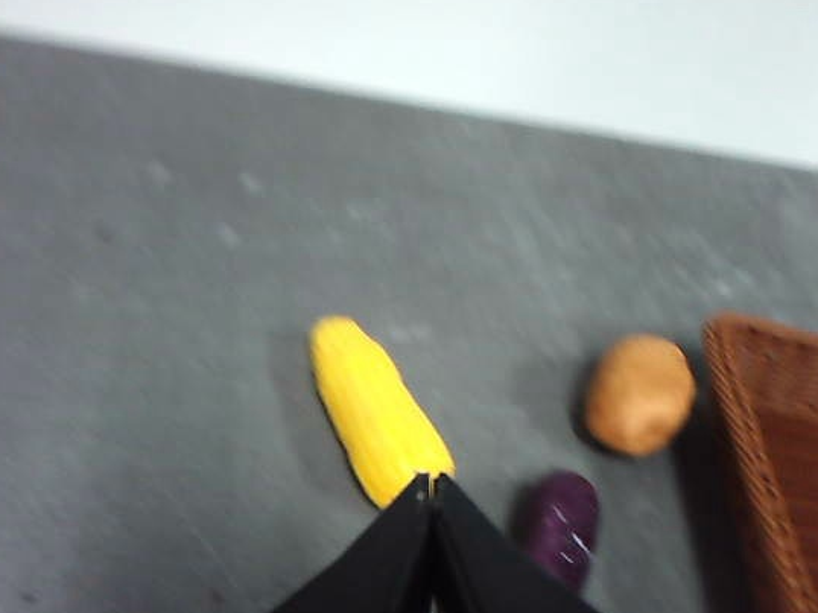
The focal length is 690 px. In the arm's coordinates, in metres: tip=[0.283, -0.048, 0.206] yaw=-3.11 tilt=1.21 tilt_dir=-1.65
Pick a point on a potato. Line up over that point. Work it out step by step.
Potato: pixel (640, 393)
Spot straight below the gripper: below the image
Offset right in the image ≈ 0.163 m
Offset up in the image ≈ 0.199 m
Image right, in the arm's axes = (cos(yaw), sin(yaw)) = (cos(-3.11), sin(-3.11)) = (-1.000, -0.032)
Image up, in the arm's axes = (-sin(yaw), cos(yaw)) = (0.032, -1.000)
Move = offset right × image right + offset up × image up = 0.163 × (-1.000, -0.032) + 0.199 × (0.032, -1.000) = (-0.157, -0.204) m
Goal = tip + move = (0.283, -0.048) + (-0.157, -0.204) = (0.126, -0.252) m
Distance to move = √((-0.157)² + (-0.204)²) = 0.257 m
Lined up already (within 0.02 m)? 0.257 ≥ 0.02, so no
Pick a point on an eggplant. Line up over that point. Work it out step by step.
Eggplant: pixel (560, 527)
Spot straight below the gripper: below the image
Offset right in the image ≈ 0.107 m
Offset up in the image ≈ 0.110 m
Image right, in the arm's axes = (cos(yaw), sin(yaw)) = (cos(-3.11), sin(-3.11)) = (-1.000, -0.032)
Image up, in the arm's axes = (-sin(yaw), cos(yaw)) = (0.032, -1.000)
Move = offset right × image right + offset up × image up = 0.107 × (-1.000, -0.032) + 0.110 × (0.032, -1.000) = (-0.103, -0.113) m
Goal = tip + move = (0.283, -0.048) + (-0.103, -0.113) = (0.180, -0.161) m
Distance to move = √((-0.103)² + (-0.113)²) = 0.153 m
Lined up already (within 0.02 m)? 0.153 ≥ 0.02, so no
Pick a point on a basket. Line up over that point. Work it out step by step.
Basket: pixel (815, 478)
Spot straight below the gripper: below the image
Offset right in the image ≈ 0.314 m
Offset up in the image ≈ 0.203 m
Image right, in the arm's axes = (cos(yaw), sin(yaw)) = (cos(-3.11), sin(-3.11)) = (-1.000, -0.032)
Image up, in the arm's axes = (-sin(yaw), cos(yaw)) = (0.032, -1.000)
Move = offset right × image right + offset up × image up = 0.314 × (-1.000, -0.032) + 0.203 × (0.032, -1.000) = (-0.308, -0.213) m
Goal = tip + move = (0.283, -0.048) + (-0.308, -0.213) = (-0.025, -0.261) m
Distance to move = √((-0.308)² + (-0.213)²) = 0.374 m
Lined up already (within 0.02 m)? 0.374 ≥ 0.02, so no
